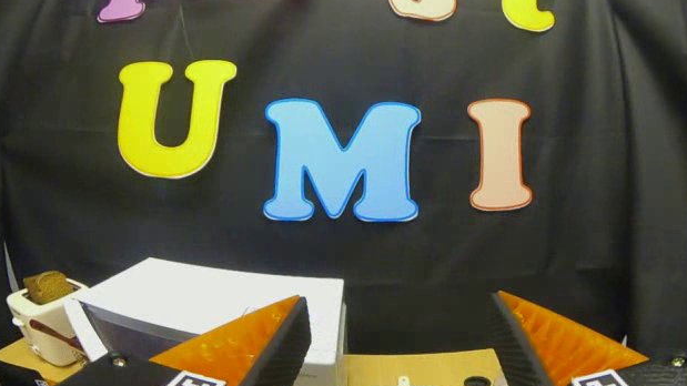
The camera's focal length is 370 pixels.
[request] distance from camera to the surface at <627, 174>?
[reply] approximately 26.4 inches
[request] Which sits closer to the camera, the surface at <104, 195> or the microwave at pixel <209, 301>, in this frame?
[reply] the microwave at pixel <209, 301>
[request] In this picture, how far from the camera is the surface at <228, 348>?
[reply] approximately 4.2 inches
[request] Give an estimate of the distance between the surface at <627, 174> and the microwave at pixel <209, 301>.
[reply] approximately 37.3 inches
